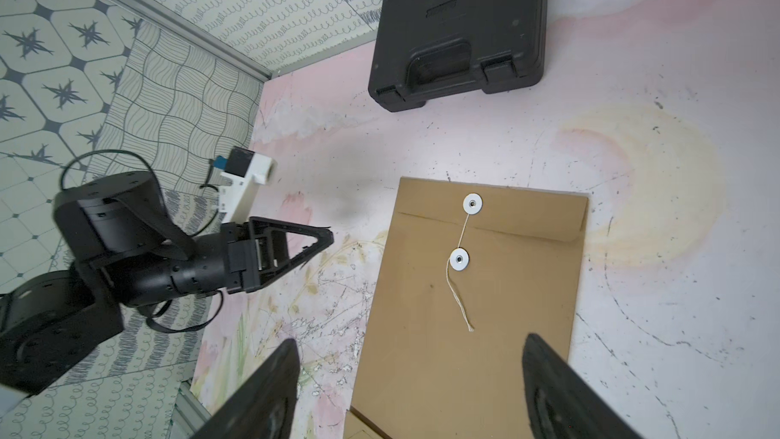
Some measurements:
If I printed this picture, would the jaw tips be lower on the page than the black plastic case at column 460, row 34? Yes.
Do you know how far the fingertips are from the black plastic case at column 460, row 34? 341 mm.
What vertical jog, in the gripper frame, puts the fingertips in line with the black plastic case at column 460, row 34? 88 mm up.
